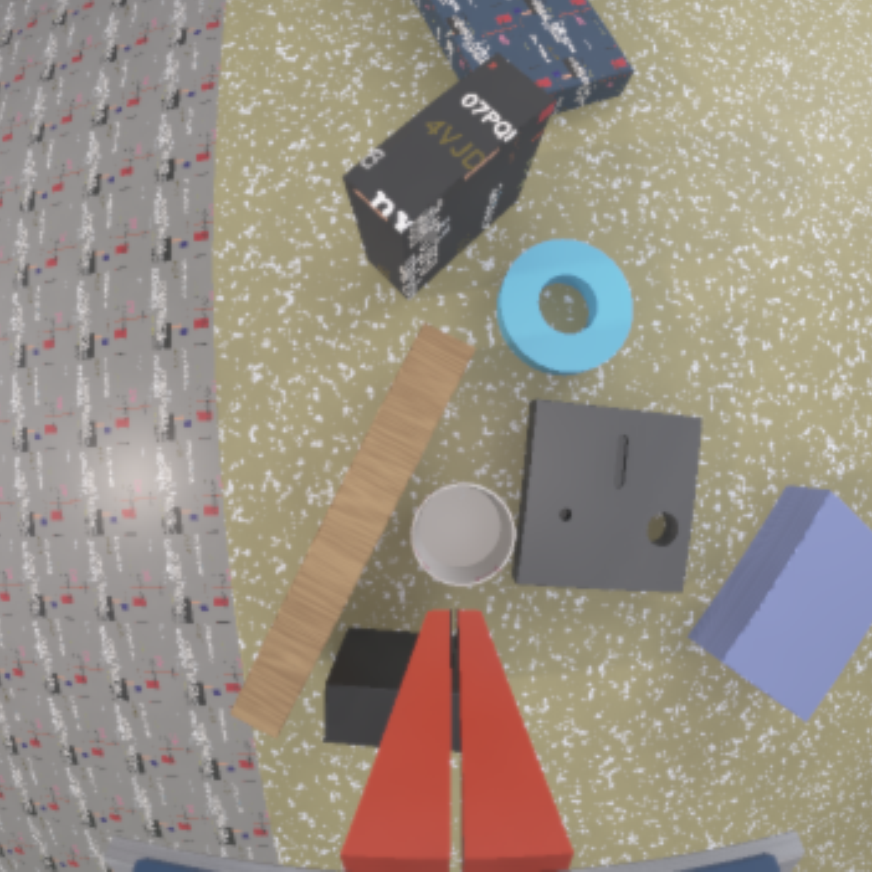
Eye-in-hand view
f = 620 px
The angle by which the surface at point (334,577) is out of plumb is 90 degrees.
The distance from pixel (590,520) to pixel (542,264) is 13 centimeters.
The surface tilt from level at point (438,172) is 1 degree.
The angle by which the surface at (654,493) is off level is 0 degrees.
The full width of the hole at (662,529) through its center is 2 centimeters.
